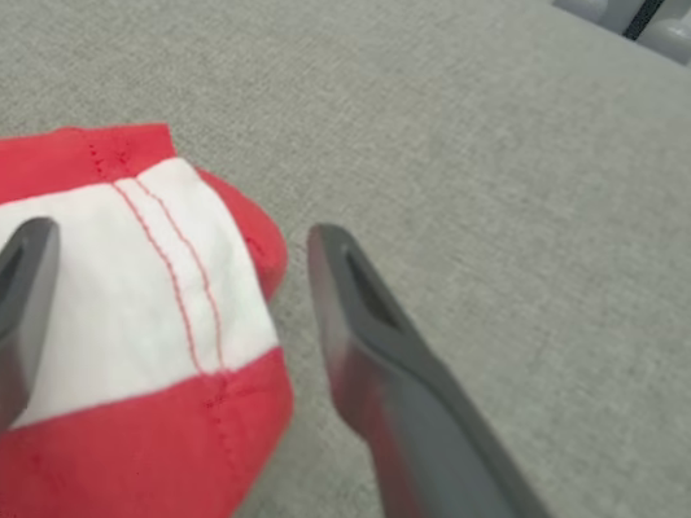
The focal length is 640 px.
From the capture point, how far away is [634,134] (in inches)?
9.57

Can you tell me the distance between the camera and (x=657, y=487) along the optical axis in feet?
0.535

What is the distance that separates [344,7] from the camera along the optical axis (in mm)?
253

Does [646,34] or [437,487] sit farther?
[646,34]

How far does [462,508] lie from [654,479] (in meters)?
0.113

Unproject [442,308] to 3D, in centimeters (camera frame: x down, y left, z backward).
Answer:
(1.2, -2.4, -17.6)

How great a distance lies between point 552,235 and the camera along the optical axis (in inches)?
7.90

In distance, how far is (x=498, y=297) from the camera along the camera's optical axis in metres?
0.182

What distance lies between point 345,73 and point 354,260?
0.143 meters

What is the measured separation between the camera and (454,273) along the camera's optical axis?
18.3 centimetres

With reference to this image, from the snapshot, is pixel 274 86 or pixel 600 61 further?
pixel 600 61

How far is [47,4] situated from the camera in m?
0.212

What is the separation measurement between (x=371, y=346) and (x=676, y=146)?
0.658 feet

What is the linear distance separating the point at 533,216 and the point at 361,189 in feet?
0.168

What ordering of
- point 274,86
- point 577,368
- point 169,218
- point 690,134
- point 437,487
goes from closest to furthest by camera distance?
point 437,487 → point 169,218 → point 577,368 → point 274,86 → point 690,134

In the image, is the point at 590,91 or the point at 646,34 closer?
the point at 590,91

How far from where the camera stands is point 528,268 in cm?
19.1

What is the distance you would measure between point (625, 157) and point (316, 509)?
161 millimetres

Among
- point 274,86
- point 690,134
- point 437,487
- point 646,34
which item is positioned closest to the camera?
point 437,487

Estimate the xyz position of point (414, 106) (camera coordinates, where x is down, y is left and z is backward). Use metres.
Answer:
(-0.052, -0.022, -0.222)

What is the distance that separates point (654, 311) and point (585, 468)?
0.055m

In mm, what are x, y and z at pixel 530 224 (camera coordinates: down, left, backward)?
(-11, -52, -201)

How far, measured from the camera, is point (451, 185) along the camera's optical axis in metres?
0.203
